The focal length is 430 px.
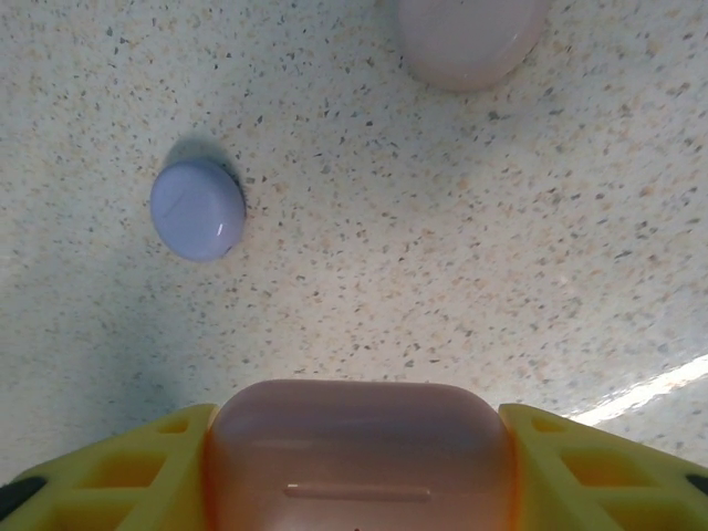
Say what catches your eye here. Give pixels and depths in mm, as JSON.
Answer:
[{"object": "closed coral-orange charging case", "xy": [360, 448], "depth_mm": 77}, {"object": "closed pale pink case", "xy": [470, 39], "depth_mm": 137}, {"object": "closed purple case", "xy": [197, 208], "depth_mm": 197}]

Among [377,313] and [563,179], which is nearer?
[563,179]

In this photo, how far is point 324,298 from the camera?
0.21 m

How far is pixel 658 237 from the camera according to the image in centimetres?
14.8

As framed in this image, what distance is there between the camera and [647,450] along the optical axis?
0.231ft

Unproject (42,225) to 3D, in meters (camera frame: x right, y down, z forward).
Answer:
(-0.200, -0.029, 0.273)

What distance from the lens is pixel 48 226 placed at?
27.2 centimetres

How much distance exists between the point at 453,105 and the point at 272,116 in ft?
0.26

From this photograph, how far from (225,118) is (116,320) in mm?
152

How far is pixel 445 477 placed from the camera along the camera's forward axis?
3.02 inches

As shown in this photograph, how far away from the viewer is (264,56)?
18.6cm

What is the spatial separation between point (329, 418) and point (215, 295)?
0.17 metres

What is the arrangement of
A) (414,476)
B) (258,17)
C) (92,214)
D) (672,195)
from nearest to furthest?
1. (414,476)
2. (672,195)
3. (258,17)
4. (92,214)

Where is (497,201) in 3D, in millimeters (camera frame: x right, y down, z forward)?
(54, -26, 165)

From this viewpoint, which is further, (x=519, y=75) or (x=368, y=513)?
(x=519, y=75)

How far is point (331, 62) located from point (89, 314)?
0.736ft

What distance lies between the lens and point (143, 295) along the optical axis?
0.836 feet

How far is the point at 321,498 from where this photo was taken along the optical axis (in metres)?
0.08
